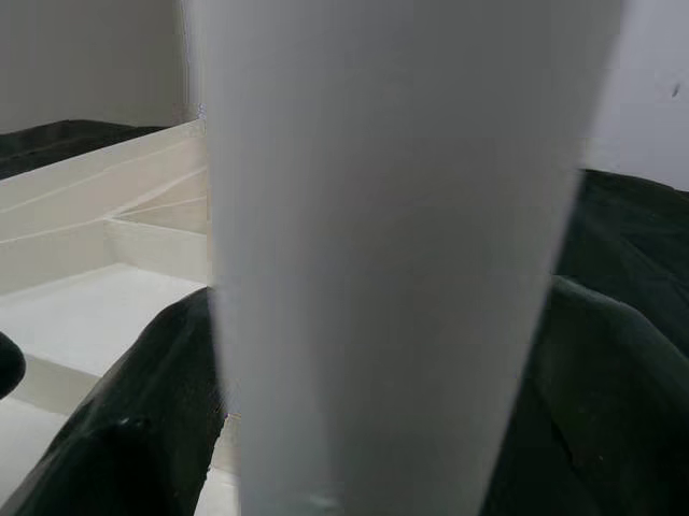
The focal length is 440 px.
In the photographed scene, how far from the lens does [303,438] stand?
6.3 centimetres

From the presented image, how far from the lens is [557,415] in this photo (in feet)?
0.245

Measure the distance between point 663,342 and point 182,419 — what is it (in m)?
0.074

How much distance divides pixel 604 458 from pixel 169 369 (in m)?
0.067

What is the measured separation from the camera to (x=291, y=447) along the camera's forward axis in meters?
0.065

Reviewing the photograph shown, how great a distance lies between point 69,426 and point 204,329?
0.023 m

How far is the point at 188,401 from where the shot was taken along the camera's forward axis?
2.55 inches

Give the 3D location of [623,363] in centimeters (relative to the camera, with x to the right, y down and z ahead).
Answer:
(4.1, 1.7, 6.4)

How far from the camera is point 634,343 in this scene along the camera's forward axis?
65mm

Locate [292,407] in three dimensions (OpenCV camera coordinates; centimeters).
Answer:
(-0.8, 2.2, 6.2)

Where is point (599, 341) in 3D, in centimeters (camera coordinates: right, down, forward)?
(4.0, 1.4, 6.7)

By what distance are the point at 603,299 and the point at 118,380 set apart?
0.080 m

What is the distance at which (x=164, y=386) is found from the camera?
62mm

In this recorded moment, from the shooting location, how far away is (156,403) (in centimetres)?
6.1

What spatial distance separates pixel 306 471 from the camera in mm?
65

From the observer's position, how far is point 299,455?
0.065 m

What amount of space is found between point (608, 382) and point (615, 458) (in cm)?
1.1
